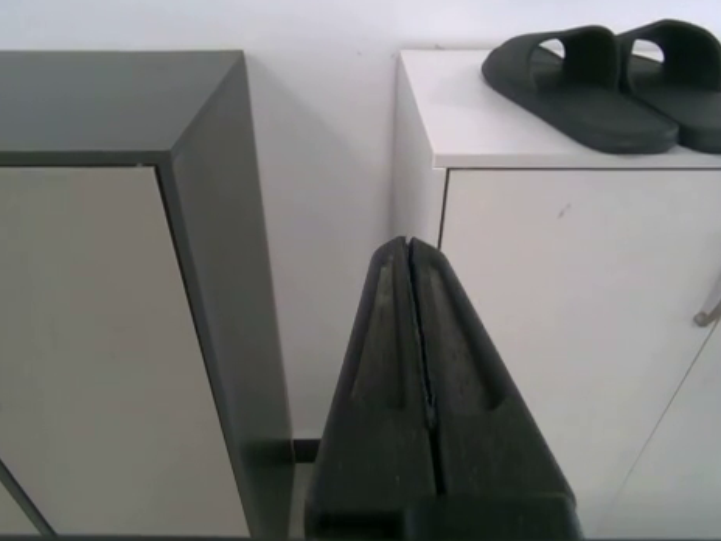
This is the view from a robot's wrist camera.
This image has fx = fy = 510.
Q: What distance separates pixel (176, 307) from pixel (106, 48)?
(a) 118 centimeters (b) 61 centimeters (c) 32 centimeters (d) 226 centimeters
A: (c) 32 centimeters
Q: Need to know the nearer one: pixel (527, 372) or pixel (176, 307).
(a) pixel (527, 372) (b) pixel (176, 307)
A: (b) pixel (176, 307)
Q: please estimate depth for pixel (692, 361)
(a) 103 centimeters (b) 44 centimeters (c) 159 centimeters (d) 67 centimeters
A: (b) 44 centimeters
